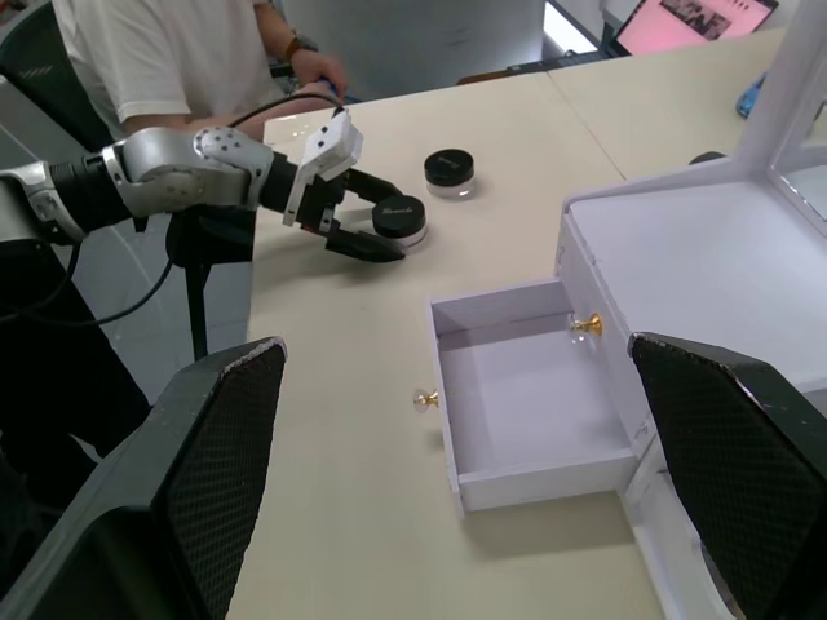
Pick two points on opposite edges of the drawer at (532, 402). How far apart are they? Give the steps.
Actual span ~ 14.8 cm
Edge pixels: (516, 288), (547, 499)
Span in the image = sqrt((547 - 516)**2 + (499 - 288)**2) = 213 px
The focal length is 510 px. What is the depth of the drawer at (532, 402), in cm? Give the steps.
Distance from the camera = focal length * actual span / span in the image = 510 * 14.8 / 213 = 35.4 cm
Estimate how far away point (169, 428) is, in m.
0.07
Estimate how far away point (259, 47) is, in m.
0.99
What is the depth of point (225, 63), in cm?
92.3
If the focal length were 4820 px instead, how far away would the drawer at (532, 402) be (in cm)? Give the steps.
Distance from the camera = focal length * actual span / span in the image = 4820 * 14.8 / 213 = 334.9 cm
